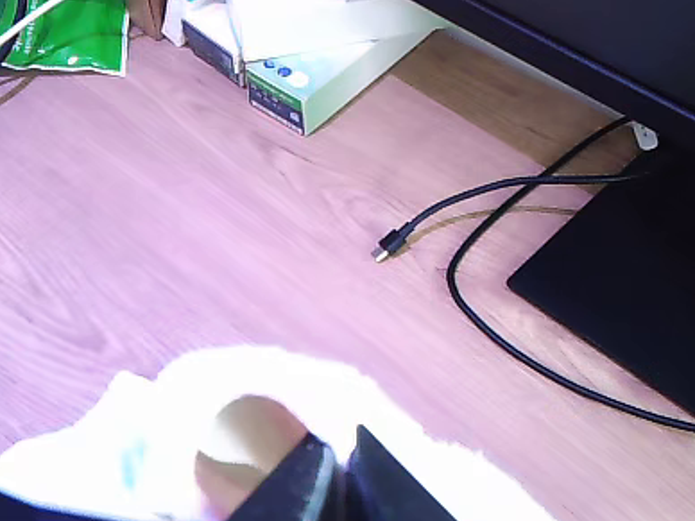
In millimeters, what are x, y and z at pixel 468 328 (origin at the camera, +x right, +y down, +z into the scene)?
(63, 36, 424)

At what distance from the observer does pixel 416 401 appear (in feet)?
1.302

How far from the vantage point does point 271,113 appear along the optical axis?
0.520 m

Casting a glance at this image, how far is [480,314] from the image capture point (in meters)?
0.430

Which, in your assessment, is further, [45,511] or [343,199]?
[343,199]

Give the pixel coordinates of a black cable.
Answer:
(590, 392)

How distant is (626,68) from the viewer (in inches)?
14.12

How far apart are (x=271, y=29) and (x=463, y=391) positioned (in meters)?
0.246

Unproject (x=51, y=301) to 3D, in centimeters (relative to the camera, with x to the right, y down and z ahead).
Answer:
(-15.9, 2.2, 43.1)

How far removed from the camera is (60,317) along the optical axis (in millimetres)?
425

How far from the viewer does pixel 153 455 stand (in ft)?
1.236

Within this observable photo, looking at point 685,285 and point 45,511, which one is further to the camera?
point 685,285

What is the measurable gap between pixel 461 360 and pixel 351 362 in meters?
0.056

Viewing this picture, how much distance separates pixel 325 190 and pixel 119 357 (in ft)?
0.513

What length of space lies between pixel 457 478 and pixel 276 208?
19.0 centimetres

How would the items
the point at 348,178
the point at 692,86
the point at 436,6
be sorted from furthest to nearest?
the point at 348,178 → the point at 436,6 → the point at 692,86

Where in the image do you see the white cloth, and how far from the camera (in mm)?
[495,500], 366 mm

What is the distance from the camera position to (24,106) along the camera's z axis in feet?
1.731

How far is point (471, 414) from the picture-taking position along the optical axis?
393mm
